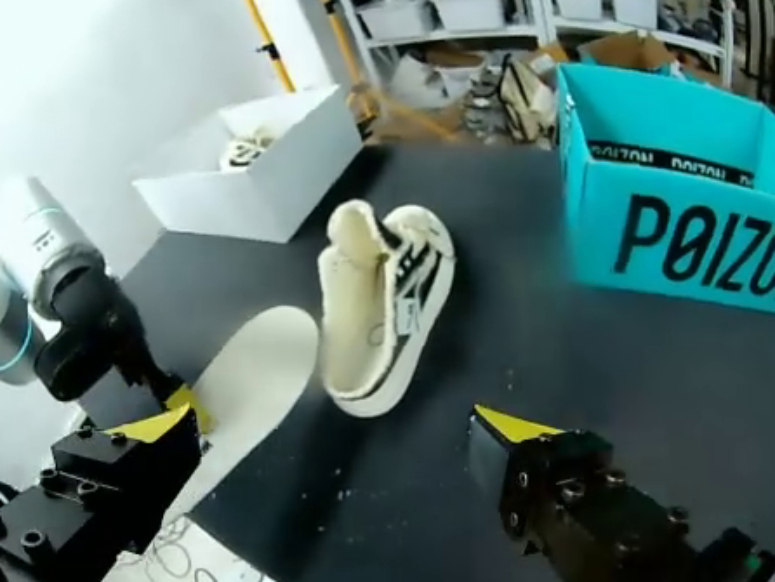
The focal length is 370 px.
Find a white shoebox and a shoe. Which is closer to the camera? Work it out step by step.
White shoebox: pixel (261, 202), depth ≈ 51.1 cm
Shoe: pixel (370, 325), depth ≈ 37.0 cm
Depths: 37.0 < 51.1
Answer: shoe
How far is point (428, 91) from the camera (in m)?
2.23
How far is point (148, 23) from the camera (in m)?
1.23
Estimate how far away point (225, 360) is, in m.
0.32
